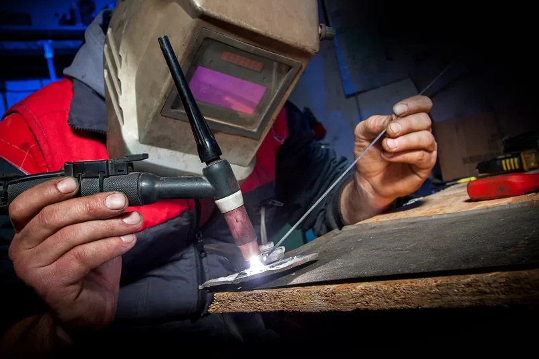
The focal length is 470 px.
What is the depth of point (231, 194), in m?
0.435
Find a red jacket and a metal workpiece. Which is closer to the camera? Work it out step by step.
Red jacket: at (59, 145), depth: about 63.0 cm
Metal workpiece: at (261, 271), depth: about 41.0 cm
Compare the depths: 41.0 < 63.0
Closer: metal workpiece
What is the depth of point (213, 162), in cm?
43.7
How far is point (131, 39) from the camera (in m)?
0.542
